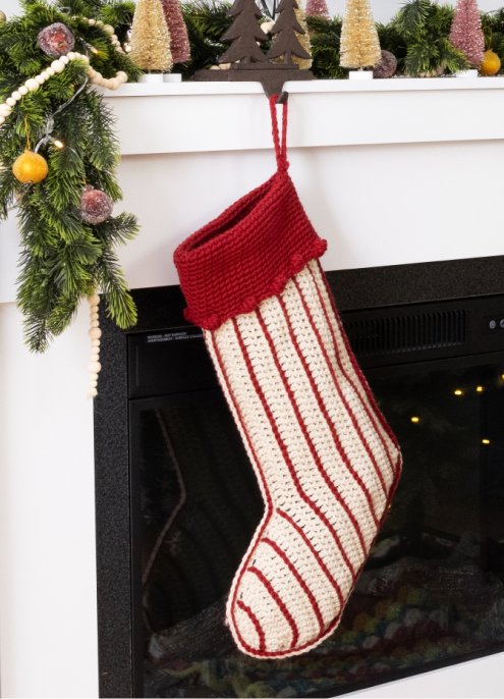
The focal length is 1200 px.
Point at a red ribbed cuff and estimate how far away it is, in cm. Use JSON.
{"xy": [245, 254], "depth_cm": 109.2}
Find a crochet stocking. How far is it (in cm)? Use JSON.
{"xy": [289, 416], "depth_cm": 112.3}
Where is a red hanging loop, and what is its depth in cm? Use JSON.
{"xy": [277, 136], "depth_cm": 111.5}
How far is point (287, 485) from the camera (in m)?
1.14
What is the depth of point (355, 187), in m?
1.20
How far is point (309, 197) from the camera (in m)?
1.19
